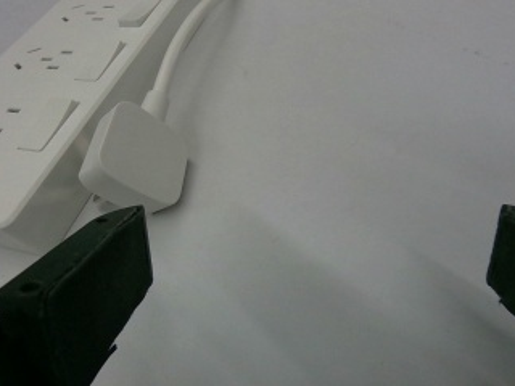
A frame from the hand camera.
If y counts upward from the bottom of the image, does max(y of the plug, y of the power strip) equal the y of the plug? Format: JSON -> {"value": "no"}
Suppose the right side of the image were blacked out. Would the power strip be hidden? Format: JSON -> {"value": "no"}
Which side should I shove the plug from, right or left, so it slides out of the frame across the closer side edge? Format: JSON -> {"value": "right"}
